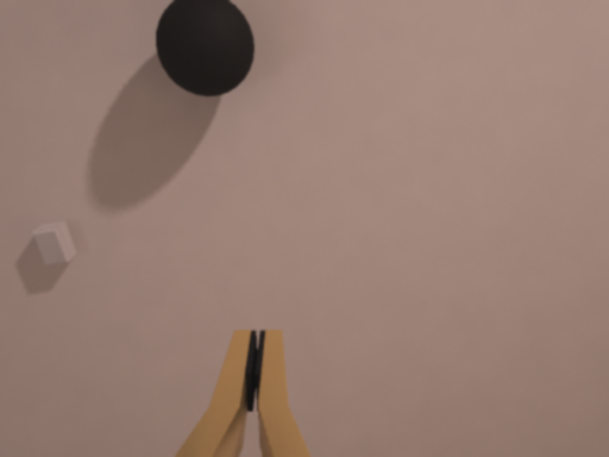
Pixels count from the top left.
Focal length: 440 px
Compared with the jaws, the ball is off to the left.
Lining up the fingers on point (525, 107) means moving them 0.207 metres to the right and 0.019 metres up.
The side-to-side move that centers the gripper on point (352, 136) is 0.058 metres to the right.
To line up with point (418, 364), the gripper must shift right.
